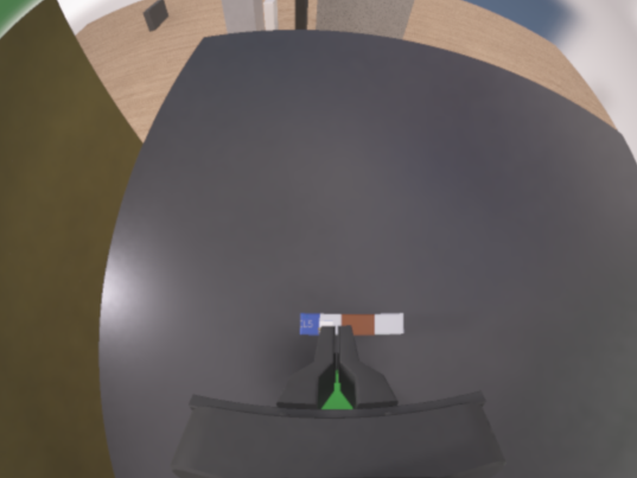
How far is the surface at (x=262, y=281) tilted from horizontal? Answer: 0 deg
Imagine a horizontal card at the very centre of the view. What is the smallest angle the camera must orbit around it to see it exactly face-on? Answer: 19 deg
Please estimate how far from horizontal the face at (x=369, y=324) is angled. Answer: 0 deg
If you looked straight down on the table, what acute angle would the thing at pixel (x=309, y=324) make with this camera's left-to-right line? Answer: 2 deg
